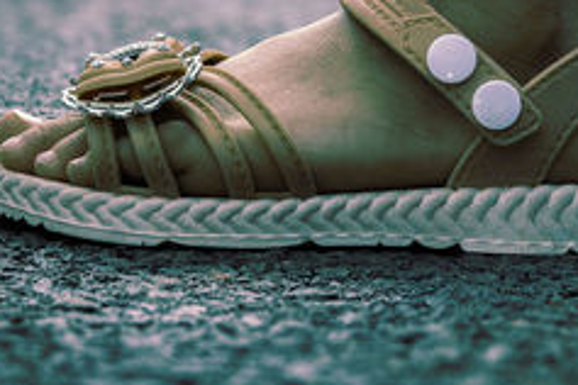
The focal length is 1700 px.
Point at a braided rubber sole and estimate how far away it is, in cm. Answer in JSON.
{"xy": [328, 215], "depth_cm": 62.5}
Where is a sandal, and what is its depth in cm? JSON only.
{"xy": [298, 215], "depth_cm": 62.4}
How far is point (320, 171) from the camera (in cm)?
62.6
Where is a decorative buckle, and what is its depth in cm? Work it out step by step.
Location: (128, 59)
Endpoints: (67, 105), (201, 57)
Size in pixels = √((201 - 67)² + (105 - 57)²) = 142 px
Physical size ≈ 5.5 cm
Depth = focal length · physical size / size in pixels = 1700 · 5.5 / 142 = 65.8 cm
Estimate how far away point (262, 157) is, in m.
0.626
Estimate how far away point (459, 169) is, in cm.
62.3
